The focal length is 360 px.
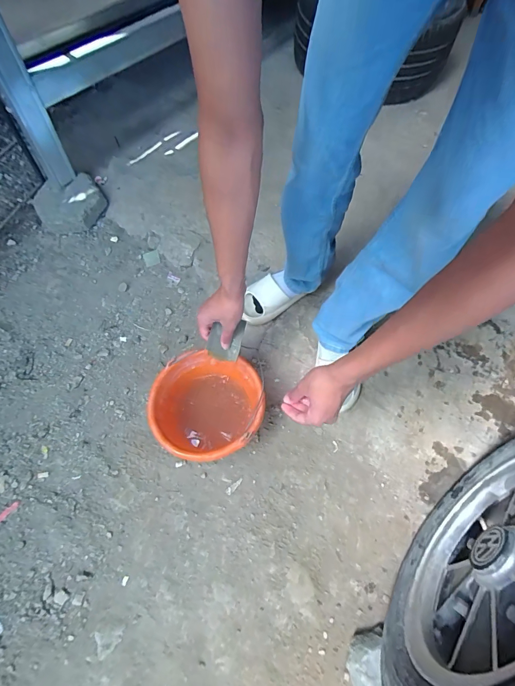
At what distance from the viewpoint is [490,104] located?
0.39 meters

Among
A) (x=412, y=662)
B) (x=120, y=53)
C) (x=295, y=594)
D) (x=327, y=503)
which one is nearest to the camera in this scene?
(x=412, y=662)

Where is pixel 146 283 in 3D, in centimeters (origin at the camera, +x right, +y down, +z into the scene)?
(-33.1, -17.7, 107.6)

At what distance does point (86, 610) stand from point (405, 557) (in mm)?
670

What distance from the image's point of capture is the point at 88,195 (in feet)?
3.59

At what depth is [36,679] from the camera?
67.7cm

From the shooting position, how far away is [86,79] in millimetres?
1018

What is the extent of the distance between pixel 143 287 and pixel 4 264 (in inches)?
16.57

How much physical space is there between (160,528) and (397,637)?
49.3 centimetres

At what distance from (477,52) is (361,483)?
802mm

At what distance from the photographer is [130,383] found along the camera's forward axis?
94.8 centimetres

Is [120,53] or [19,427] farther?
[120,53]

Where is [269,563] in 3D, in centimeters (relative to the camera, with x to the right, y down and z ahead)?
(2.5, 47.1, 77.2)

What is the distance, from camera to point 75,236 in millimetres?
1123

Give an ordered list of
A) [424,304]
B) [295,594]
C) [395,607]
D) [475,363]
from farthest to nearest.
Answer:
[475,363] → [295,594] → [395,607] → [424,304]

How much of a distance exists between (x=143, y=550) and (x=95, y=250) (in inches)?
33.19

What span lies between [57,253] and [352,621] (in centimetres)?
122.0

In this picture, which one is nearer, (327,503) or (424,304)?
(424,304)

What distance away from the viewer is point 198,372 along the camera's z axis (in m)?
0.85

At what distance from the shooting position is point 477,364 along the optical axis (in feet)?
3.12

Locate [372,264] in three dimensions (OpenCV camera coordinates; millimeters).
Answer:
(212, -144, 663)

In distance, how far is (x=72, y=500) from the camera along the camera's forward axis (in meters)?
0.82
